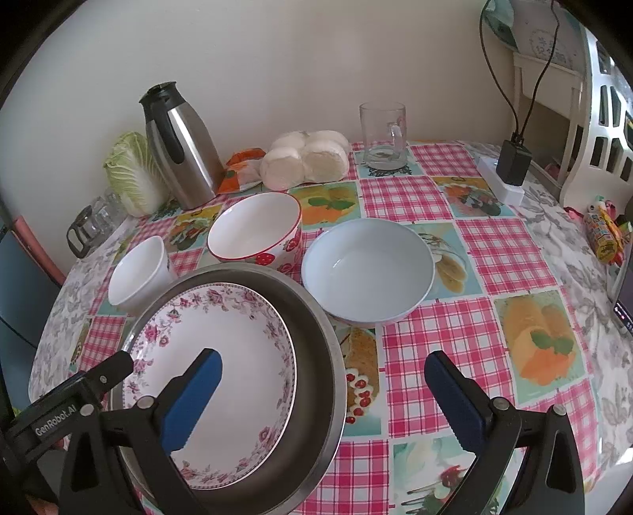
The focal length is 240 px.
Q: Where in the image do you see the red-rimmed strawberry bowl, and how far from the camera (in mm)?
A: (x=253, y=234), 300 millimeters
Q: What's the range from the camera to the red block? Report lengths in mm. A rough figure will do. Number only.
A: not found
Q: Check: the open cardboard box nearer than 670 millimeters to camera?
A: not found
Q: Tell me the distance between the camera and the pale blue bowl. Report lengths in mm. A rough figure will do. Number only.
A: 230
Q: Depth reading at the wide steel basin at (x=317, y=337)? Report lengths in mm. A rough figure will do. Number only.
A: 164
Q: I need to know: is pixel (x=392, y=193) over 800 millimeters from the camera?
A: nope
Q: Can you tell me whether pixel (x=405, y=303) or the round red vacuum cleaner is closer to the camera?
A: not in view
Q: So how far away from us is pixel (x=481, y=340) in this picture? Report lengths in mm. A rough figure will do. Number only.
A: 190
